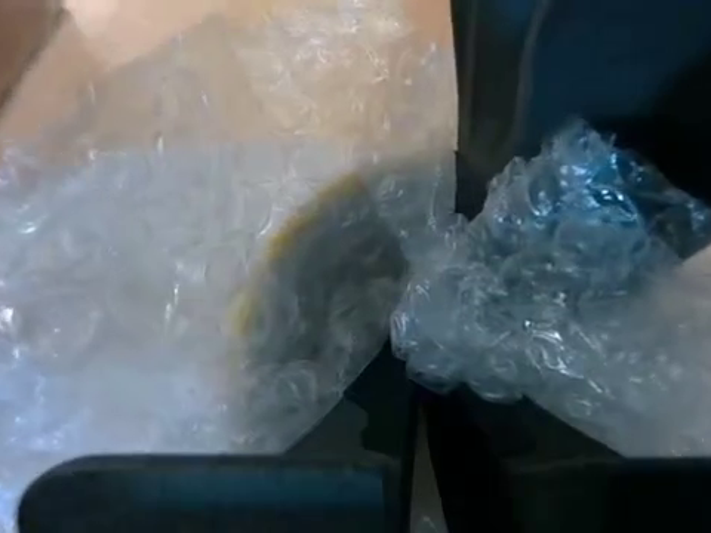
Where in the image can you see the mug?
(319, 289)

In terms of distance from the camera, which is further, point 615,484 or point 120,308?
point 120,308

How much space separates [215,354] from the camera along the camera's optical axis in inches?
6.56

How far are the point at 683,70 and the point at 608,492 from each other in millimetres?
63

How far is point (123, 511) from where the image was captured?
3.5cm

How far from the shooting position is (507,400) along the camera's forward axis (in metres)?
0.07

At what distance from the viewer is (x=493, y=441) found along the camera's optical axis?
0.06 metres

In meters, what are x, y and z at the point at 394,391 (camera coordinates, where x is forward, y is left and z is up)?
(0.075, -0.006, -0.020)

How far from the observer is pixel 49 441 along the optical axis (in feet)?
0.52

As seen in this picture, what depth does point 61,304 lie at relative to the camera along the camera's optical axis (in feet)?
0.59

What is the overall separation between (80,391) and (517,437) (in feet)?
0.51

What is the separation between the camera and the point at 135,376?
167 millimetres

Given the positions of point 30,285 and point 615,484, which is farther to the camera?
point 30,285

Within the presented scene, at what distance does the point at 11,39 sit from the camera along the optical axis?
0.783ft

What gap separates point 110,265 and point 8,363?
4.6 cm

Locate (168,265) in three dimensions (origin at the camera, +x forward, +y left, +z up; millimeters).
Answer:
(186, 71, 0)

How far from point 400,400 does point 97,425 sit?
13.1cm
